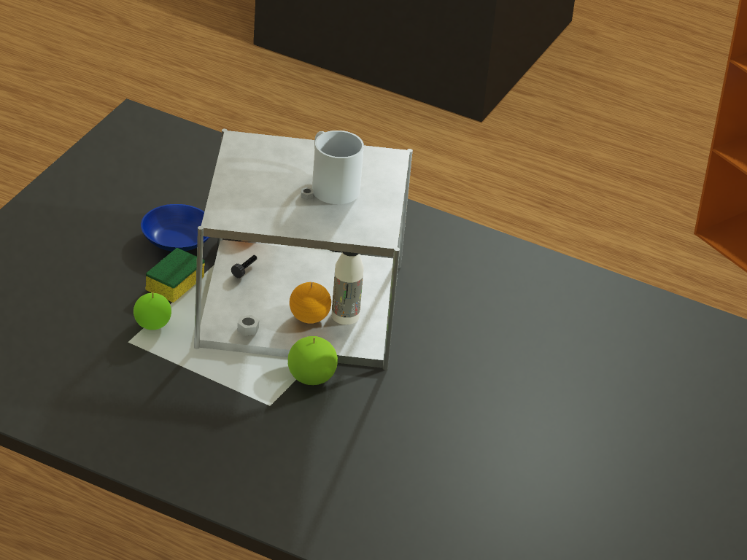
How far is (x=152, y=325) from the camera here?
3839 millimetres

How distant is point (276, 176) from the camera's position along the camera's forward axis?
3.814 metres

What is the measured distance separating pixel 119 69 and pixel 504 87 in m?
0.966

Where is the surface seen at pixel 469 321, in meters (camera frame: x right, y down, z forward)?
(0.163, 0.070, 3.947)

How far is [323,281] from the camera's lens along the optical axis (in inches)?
156.56

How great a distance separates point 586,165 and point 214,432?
7.147 ft

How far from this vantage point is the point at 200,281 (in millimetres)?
3752

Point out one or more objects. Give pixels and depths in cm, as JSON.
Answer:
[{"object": "sponge", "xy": [173, 275], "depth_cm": 392.7}, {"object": "bottle", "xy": [347, 288], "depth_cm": 384.2}]

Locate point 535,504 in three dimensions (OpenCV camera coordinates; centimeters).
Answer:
(25.0, 34.8, 359.9)

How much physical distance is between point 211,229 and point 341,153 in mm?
262

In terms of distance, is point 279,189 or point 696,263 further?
point 696,263

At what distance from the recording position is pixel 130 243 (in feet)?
13.285

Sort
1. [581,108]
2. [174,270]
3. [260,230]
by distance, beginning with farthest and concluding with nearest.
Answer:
[581,108], [174,270], [260,230]

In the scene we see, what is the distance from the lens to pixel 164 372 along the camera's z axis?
3.785 meters

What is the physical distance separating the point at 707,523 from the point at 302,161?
0.892 meters

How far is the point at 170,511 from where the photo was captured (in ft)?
11.657

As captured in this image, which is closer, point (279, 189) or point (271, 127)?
point (279, 189)

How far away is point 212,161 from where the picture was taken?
4263 millimetres
